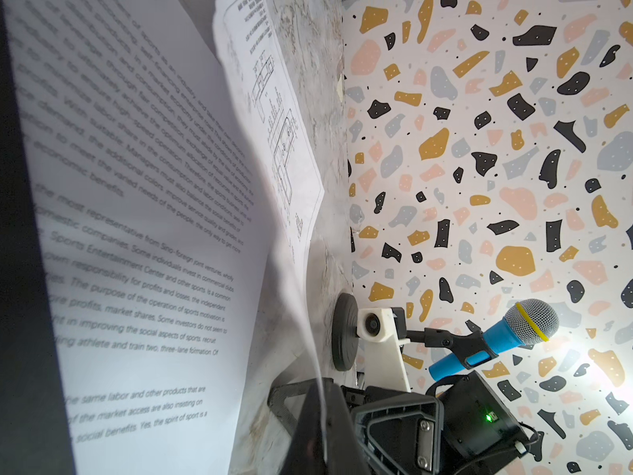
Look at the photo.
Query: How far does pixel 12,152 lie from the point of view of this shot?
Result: Looks like 8.7 cm.
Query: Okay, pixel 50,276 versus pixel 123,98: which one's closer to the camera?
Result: Looks like pixel 50,276.
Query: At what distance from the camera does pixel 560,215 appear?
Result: About 45.4 cm from the camera.
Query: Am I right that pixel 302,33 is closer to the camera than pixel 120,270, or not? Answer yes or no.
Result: No.
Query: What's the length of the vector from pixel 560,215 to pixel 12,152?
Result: 64.3 cm
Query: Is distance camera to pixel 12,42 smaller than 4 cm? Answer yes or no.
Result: No.
